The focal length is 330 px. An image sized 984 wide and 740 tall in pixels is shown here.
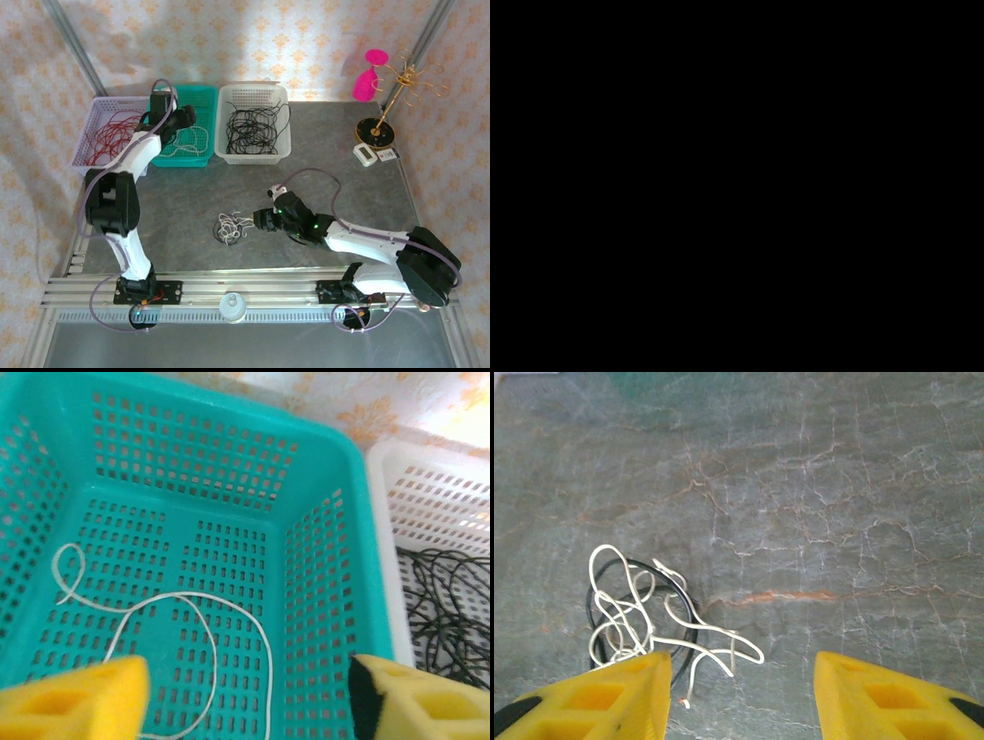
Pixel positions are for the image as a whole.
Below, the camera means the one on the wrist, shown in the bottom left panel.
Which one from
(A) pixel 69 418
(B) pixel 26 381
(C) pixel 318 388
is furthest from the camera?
(C) pixel 318 388

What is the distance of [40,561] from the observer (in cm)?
25.0

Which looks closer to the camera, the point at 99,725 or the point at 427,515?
the point at 99,725

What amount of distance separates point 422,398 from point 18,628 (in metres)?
0.36

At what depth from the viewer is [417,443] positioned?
0.32 m

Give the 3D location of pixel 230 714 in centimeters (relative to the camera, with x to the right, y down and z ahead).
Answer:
(-1.1, 11.7, 24.7)

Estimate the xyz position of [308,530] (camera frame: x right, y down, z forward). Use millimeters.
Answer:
(54, -22, 288)

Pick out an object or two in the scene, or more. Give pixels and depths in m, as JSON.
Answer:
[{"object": "teal basket", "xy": [328, 543], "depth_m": 0.259}]

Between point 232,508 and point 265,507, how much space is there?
32 millimetres

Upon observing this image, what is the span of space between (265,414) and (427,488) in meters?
0.17

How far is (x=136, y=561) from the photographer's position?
0.925ft

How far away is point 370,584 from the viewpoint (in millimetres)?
210

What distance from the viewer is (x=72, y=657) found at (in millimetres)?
236

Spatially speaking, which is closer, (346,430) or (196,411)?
(196,411)

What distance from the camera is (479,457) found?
0.33 meters

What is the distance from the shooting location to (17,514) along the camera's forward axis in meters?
0.22

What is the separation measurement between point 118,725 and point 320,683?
0.17 meters

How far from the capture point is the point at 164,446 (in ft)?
0.91
